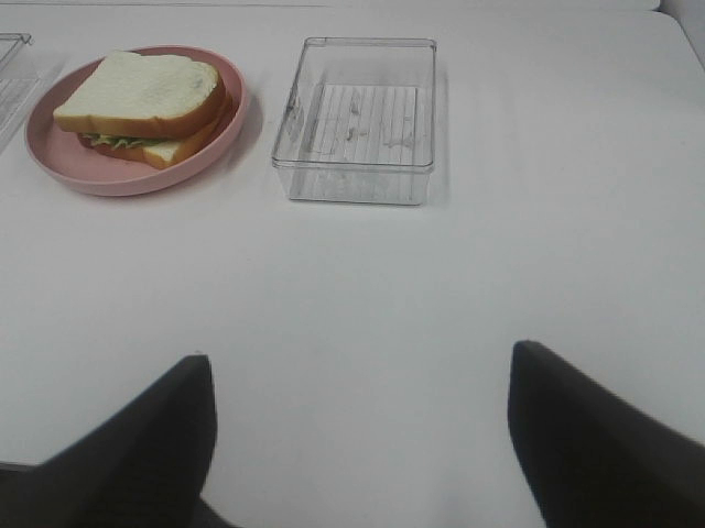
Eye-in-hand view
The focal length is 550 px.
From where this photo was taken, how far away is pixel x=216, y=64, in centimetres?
57.7 cm
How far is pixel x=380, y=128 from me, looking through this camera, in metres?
0.540 m
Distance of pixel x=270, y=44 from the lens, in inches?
25.3 in
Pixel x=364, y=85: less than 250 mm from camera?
no
